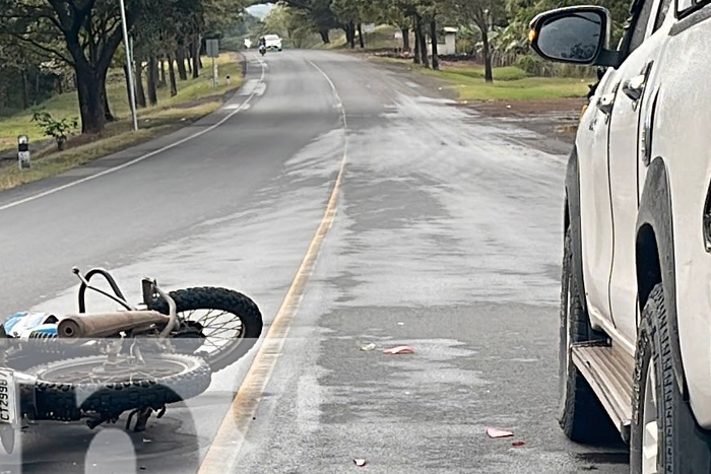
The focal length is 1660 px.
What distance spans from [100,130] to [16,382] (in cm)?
5004

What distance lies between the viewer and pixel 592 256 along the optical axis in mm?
6943

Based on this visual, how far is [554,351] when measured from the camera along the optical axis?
34.3ft

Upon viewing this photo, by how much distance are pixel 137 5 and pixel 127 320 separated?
47441mm

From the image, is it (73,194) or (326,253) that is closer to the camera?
(326,253)

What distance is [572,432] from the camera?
7.73m

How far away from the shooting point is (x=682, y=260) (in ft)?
14.3

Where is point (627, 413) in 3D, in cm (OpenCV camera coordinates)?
(91, 59, 557)

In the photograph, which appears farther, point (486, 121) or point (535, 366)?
point (486, 121)

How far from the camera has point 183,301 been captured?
9149mm

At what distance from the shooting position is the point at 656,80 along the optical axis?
517cm

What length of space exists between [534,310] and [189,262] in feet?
16.4

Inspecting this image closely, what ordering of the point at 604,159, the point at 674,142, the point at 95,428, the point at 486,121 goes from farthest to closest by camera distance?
the point at 486,121 > the point at 95,428 > the point at 604,159 > the point at 674,142

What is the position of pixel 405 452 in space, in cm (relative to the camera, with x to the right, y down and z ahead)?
(23, 99, 760)

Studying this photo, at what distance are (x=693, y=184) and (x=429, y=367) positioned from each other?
577cm

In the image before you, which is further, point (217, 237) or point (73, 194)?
point (73, 194)

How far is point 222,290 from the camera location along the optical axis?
9.54m

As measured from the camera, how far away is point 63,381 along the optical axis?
7.83 meters

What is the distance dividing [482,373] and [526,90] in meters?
61.0

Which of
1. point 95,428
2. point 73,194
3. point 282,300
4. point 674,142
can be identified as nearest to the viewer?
point 674,142

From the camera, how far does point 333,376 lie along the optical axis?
31.7ft

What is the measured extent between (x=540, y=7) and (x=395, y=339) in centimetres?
5232

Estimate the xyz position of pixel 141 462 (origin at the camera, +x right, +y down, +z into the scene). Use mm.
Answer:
(-969, 1022, 7493)
